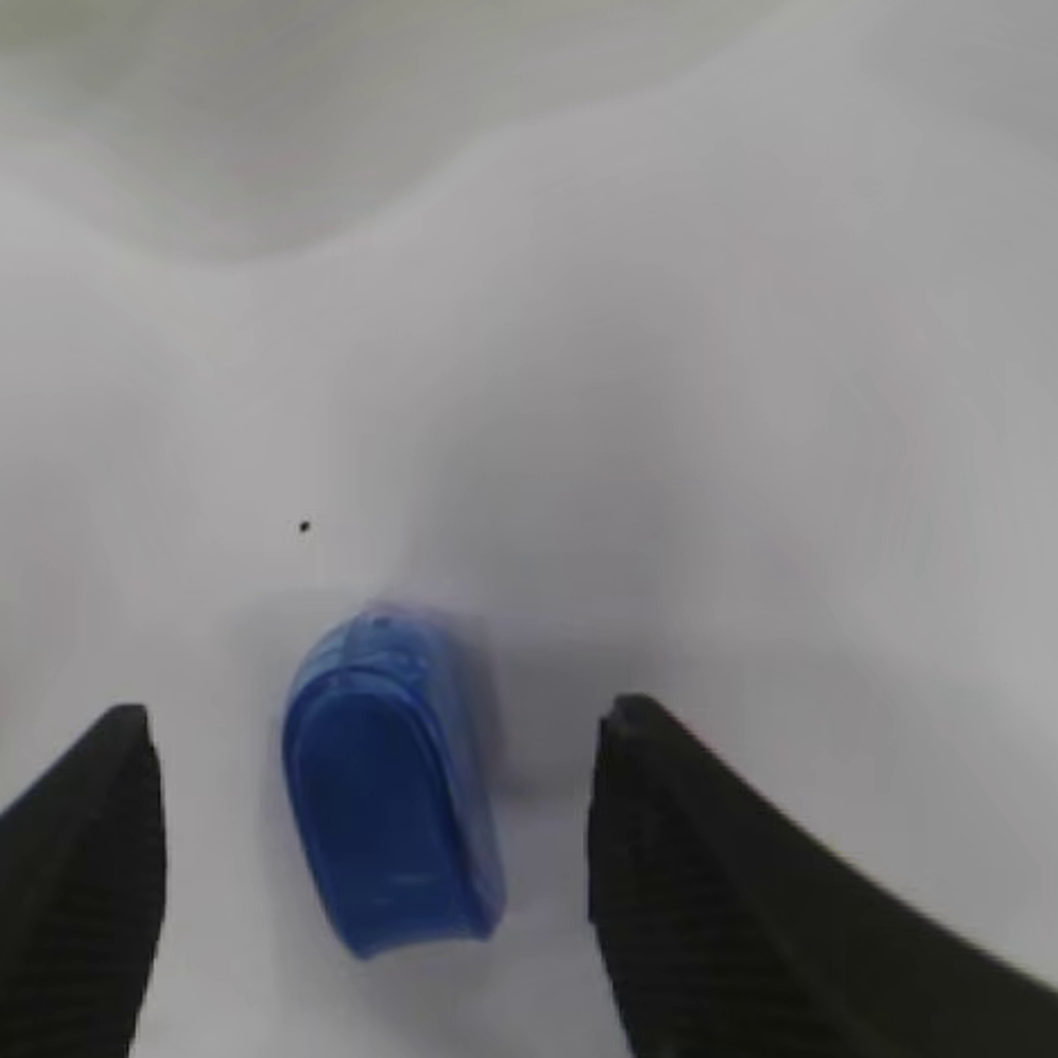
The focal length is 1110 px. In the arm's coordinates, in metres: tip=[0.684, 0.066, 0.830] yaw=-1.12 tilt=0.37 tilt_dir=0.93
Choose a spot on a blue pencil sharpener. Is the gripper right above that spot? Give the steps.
Blue pencil sharpener: pixel (392, 776)
Going straight down, the gripper lands at: (370, 730)
Error right in the image ≈ 0.002 m
Error up in the image ≈ -0.005 m
Image right, in the arm's axes = (cos(yaw), sin(yaw)) = (cos(-1.12), sin(-1.12)) = (0.436, -0.900)
Image up, in the arm's axes = (-sin(yaw), cos(yaw)) = (0.900, 0.436)
Move = error right × image right + error up × image up = 0.002 × (0.436, -0.900) + (-0.005) × (0.900, 0.436) = (-0.004, -0.004) m
Target = tip + move = (0.684, 0.066) + (-0.004, -0.004) = (0.680, 0.062) m
Distance to move = √((-0.004)² + (-0.004)²) = 0.006 m
Lined up (within 0.02 m)? 0.006 < 0.02, so yes
